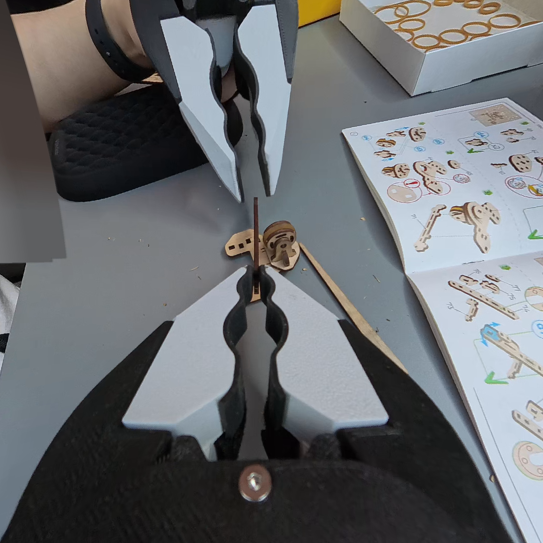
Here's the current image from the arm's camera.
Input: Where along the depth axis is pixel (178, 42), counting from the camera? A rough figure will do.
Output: 0.16 meters.
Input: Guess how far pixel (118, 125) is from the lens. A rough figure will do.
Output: 0.26 meters.
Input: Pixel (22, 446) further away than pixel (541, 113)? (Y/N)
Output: N.
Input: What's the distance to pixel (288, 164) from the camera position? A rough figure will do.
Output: 0.24 meters.
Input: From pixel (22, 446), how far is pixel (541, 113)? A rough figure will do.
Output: 0.44 meters.
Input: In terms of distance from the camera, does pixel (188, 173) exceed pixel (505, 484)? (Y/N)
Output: Y.
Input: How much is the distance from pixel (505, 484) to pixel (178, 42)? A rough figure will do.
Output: 0.27 meters.
